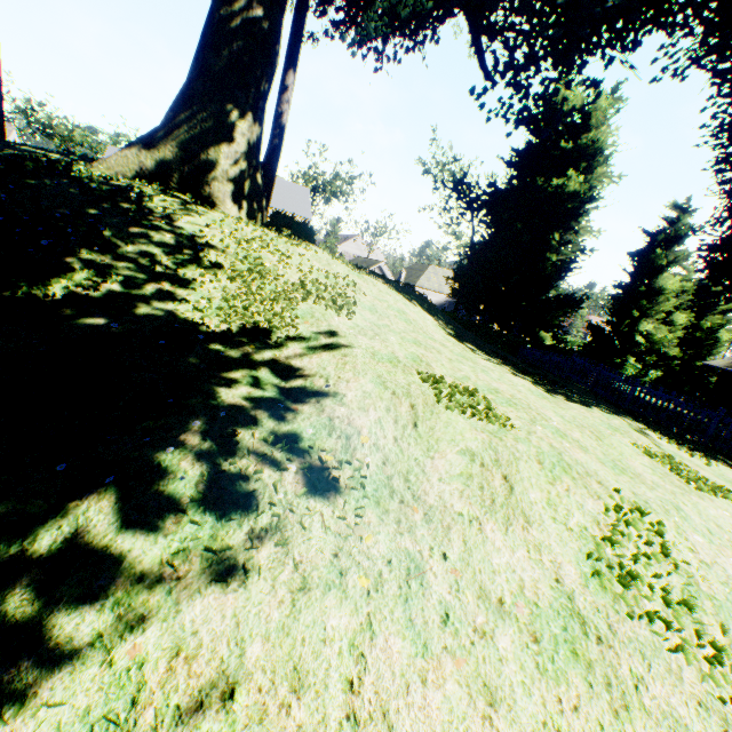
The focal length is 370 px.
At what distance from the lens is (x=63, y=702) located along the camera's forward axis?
6.62ft

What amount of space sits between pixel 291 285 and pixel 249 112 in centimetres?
586

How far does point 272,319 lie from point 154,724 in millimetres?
5149

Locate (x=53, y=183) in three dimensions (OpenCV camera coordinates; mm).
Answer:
(-6774, -3951, 7926)

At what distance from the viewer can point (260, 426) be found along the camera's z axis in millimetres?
4035

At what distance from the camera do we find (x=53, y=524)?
2768mm

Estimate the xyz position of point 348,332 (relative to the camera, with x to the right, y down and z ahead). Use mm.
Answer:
(-336, -639, 6930)

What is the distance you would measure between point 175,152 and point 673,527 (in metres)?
12.8

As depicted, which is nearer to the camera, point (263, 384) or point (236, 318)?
point (263, 384)

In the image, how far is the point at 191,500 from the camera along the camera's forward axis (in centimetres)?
309

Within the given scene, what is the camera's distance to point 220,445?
361cm

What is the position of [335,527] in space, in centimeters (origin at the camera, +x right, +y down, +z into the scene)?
(-26, 141, 320)

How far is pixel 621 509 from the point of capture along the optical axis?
420 cm

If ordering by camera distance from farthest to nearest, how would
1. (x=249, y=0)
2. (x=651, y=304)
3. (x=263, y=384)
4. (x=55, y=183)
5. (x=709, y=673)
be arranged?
(x=651, y=304), (x=249, y=0), (x=55, y=183), (x=263, y=384), (x=709, y=673)

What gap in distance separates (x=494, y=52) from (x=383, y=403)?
45.7 feet

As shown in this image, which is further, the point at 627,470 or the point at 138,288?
the point at 138,288

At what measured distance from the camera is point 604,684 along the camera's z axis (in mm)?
2820

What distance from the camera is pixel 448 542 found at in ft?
11.2

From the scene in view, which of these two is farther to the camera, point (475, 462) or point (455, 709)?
point (475, 462)

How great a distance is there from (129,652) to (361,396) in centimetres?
312

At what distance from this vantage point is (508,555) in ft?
11.5

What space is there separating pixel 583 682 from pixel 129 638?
10.7 feet

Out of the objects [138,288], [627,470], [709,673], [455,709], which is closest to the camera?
[455,709]
